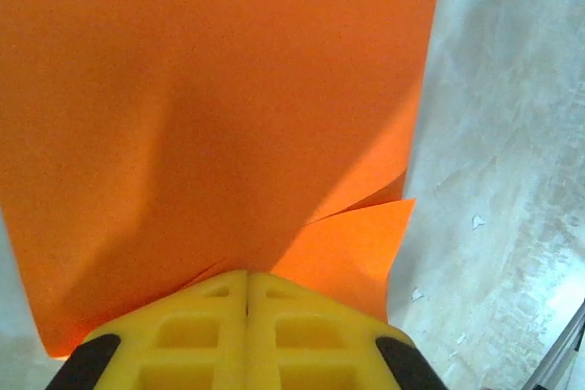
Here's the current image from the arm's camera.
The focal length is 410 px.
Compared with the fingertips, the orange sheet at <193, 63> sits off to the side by 1 centimetre left.
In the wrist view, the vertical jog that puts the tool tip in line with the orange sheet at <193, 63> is 5 centimetres up.
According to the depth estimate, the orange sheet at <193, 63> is 7 centimetres from the camera.
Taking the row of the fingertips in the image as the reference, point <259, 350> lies below it.
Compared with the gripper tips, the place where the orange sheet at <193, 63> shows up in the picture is higher.
